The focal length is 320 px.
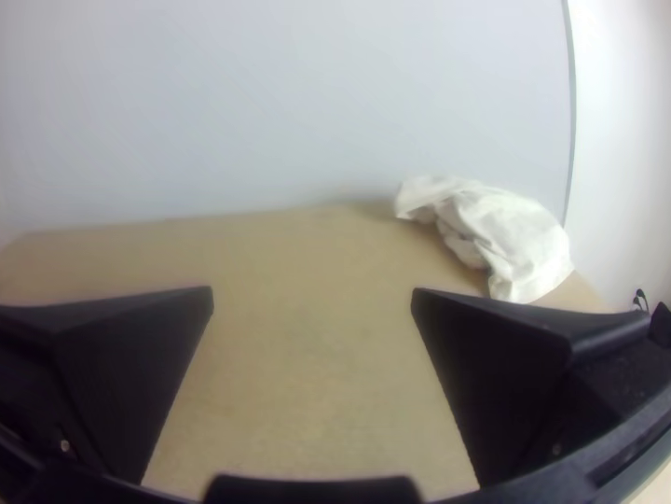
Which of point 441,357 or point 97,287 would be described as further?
point 97,287

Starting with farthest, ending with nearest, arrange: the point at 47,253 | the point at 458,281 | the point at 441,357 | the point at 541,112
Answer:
the point at 541,112, the point at 47,253, the point at 458,281, the point at 441,357

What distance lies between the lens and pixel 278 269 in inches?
15.45

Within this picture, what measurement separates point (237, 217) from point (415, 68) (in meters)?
0.454

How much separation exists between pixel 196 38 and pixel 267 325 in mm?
596

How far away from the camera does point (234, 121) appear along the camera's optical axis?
1.990 feet

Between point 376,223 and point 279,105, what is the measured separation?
324mm

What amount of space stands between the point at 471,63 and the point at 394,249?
448 millimetres

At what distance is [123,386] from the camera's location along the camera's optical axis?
55 millimetres

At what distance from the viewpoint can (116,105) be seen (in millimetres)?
575

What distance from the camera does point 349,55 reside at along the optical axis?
539 mm

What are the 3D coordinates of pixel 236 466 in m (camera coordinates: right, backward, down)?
(-0.062, -0.170, 0.144)

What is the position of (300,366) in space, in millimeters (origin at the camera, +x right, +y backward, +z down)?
(-27, -251, 95)

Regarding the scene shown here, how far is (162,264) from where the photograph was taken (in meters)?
0.422

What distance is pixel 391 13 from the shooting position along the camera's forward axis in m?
0.492

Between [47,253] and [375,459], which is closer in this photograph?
[375,459]

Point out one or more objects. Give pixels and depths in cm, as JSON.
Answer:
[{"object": "crumpled cloth", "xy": [510, 237], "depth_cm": 32.8}]

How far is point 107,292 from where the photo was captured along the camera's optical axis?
1.173 ft
